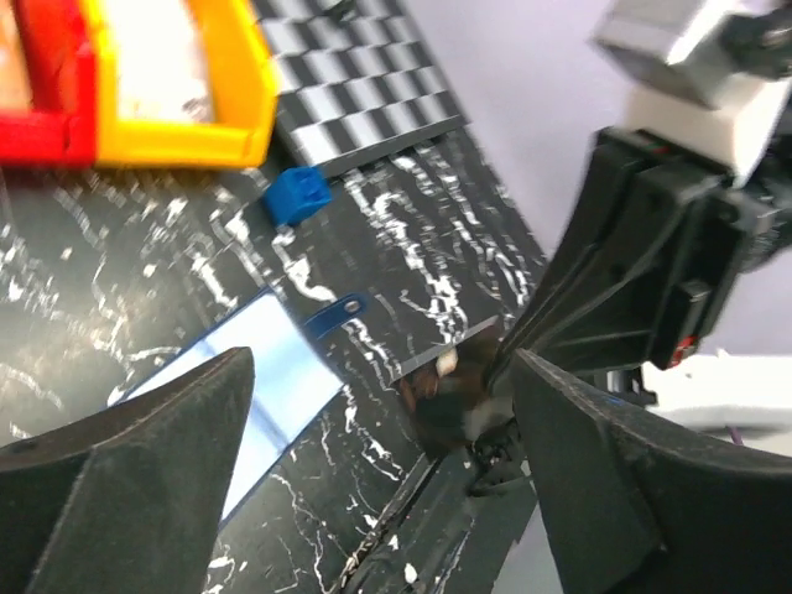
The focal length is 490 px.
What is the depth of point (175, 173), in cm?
36.4
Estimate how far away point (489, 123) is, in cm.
68.4
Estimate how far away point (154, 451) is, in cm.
9.0
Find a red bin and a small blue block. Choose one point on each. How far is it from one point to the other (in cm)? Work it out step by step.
Red bin: pixel (51, 135), depth ≈ 27.4 cm
Small blue block: pixel (298, 192), depth ≈ 38.7 cm
Difference in the image plane ≈ 12.2 cm
Depth difference = 38.7 - 27.4 = 11.3 cm
Total distance = √(difference in the image plane² + depth difference²) = √(12.2² + 11.3²) = 16.6 cm
